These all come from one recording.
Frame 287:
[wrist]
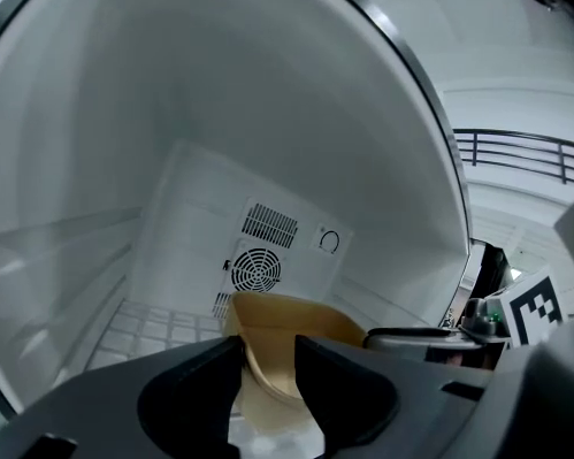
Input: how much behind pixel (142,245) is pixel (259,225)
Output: It's 7.9 cm farther away.
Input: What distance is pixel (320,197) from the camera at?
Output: About 26.9 cm from the camera.
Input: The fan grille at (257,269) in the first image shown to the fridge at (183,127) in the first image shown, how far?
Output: Looks like 20.9 cm.
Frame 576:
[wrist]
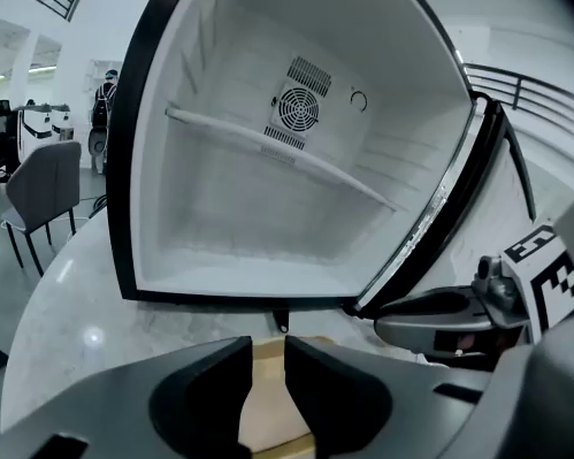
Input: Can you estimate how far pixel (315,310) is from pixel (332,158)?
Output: Looks like 33.1 cm.
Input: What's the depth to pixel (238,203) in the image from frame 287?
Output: Roughly 23.7 cm.
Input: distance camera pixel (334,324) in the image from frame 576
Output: That's 29.8 cm.
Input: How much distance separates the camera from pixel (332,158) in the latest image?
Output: Somewhere near 39.1 cm.
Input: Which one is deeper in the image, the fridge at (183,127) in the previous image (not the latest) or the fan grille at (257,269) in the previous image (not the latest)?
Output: The farther one is the fan grille.
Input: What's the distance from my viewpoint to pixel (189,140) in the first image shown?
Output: Roughly 18.7 cm from the viewpoint.
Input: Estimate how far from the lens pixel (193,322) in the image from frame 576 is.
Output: Approximately 19.1 cm.
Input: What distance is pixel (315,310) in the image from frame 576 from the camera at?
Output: About 31.2 cm.
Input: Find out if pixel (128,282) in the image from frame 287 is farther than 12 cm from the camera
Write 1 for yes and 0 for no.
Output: 1
